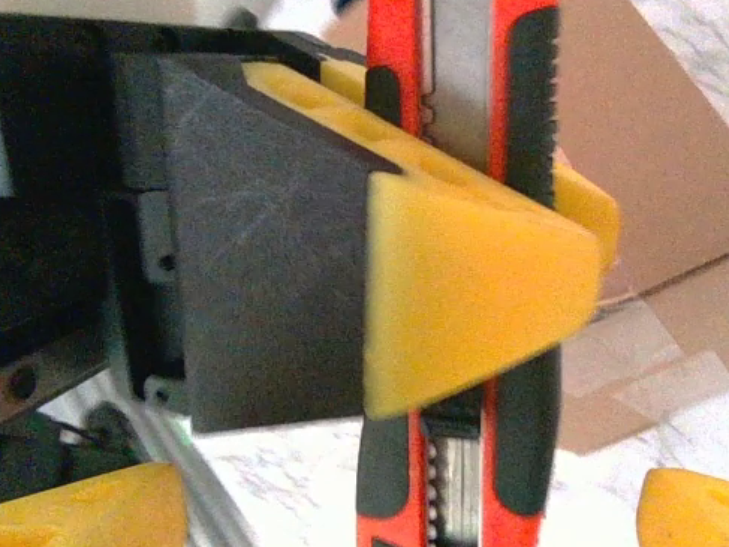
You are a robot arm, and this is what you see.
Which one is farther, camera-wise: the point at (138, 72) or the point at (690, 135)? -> the point at (690, 135)
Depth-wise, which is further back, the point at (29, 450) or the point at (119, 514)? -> the point at (29, 450)
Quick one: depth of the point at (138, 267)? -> 106mm
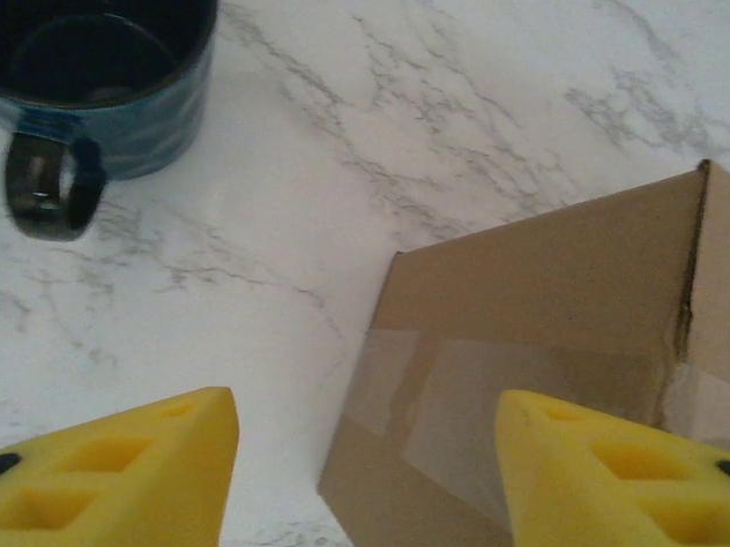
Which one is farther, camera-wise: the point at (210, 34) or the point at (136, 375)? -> the point at (136, 375)
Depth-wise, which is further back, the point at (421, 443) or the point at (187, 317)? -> the point at (187, 317)
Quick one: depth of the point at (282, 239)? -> 231mm
